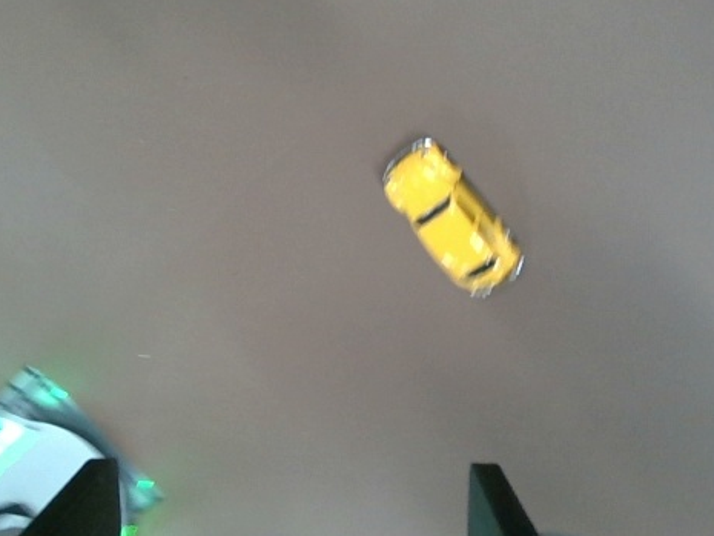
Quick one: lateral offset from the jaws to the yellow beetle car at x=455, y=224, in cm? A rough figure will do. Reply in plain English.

In the left-right direction, the yellow beetle car at x=455, y=224 is displaced from the claw by 9 centimetres to the right.

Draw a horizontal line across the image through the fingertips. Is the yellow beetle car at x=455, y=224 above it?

Yes.

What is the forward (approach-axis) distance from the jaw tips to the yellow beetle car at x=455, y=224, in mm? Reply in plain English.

The along-axis distance from the fingertips to the yellow beetle car at x=455, y=224 works out to 221 millimetres.

